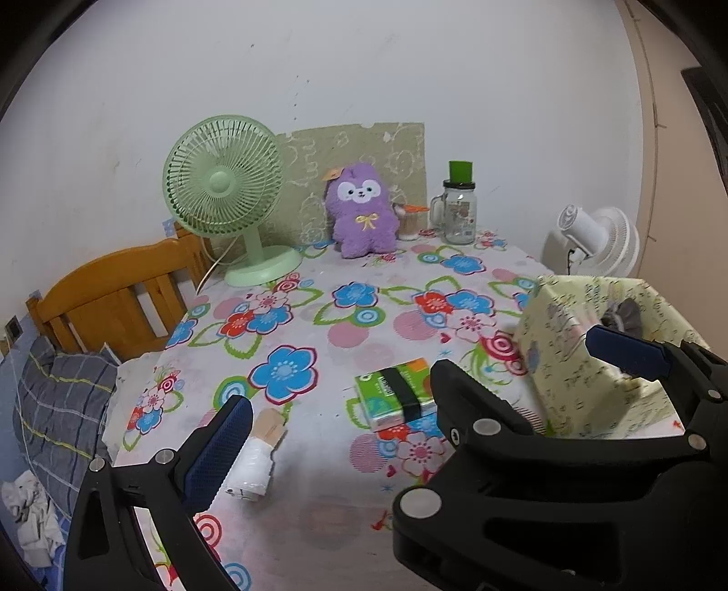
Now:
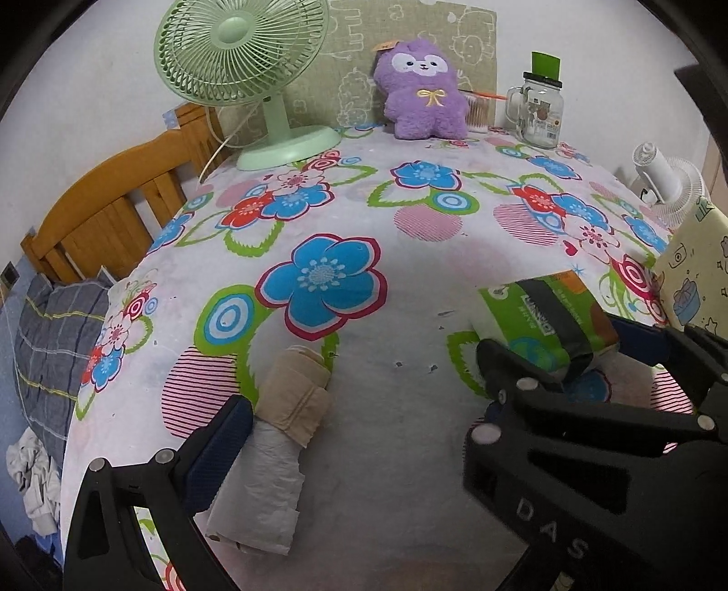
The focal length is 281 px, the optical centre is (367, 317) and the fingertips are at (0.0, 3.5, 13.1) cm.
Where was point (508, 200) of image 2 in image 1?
[408, 308]
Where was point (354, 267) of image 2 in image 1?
[302, 366]
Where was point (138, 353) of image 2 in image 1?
[174, 412]
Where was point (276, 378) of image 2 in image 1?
[260, 420]
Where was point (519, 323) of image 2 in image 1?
[373, 391]
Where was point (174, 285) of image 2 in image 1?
[194, 373]
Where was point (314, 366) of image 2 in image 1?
[278, 415]
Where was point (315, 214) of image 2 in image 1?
[281, 331]
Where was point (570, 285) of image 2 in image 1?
[415, 367]
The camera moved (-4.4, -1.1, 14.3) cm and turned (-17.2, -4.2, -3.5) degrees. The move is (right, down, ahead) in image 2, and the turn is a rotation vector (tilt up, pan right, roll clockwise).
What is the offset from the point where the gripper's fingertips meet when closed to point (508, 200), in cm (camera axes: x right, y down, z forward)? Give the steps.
Match in image 1: (408, 308)
Lens distortion: too large to triangulate
Depth ≈ 22.8 cm
Right of the camera ≈ 13.5 cm
Down from the camera ≈ -11.3 cm
From the fingertips = (right, down, depth) - fingertips = (13.5, -11.3, 22.8) - (0.0, 3.5, 13.1) = (13.5, -14.8, 9.7) cm
Would the fingertips close on that exact spot? no
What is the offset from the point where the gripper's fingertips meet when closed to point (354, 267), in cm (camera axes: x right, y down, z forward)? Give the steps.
Match in image 1: (302, 366)
Lens distortion: too large to triangulate
Depth ≈ 18.1 cm
Right of the camera = (x - centre x) × depth / focal length = (354 - 367) × 18.1 / 281 = -0.8 cm
Down from the camera = (y - centre y) × depth / focal length = (267 - 317) × 18.1 / 281 = -3.2 cm
From the fingertips = (right, down, depth) - fingertips = (-0.8, -3.2, 18.1) - (0.0, 3.5, 13.1) = (-0.8, -6.7, 5.0) cm
Would the fingertips close on that exact spot? no
